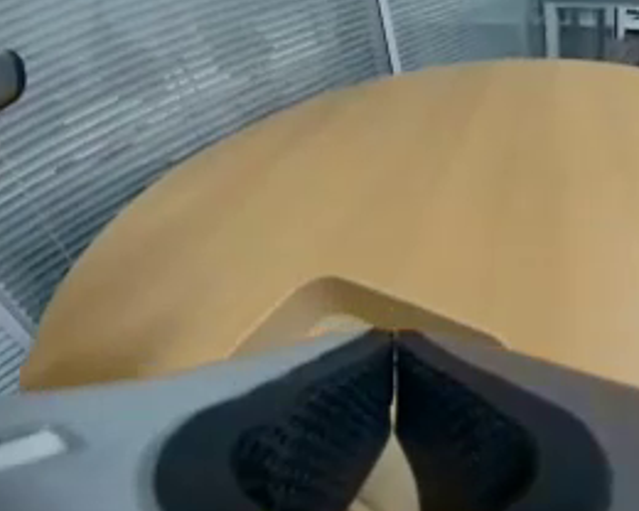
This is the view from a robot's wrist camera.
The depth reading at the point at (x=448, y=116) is fifty-five centimetres.
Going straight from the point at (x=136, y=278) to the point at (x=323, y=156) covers thirty-two centimetres.
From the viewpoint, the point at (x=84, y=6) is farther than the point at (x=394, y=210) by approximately ten centimetres.
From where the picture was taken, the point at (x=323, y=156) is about fifty-eight centimetres away.
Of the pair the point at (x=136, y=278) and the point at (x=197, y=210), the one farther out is the point at (x=197, y=210).
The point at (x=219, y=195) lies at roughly fifty-seven centimetres from the camera.
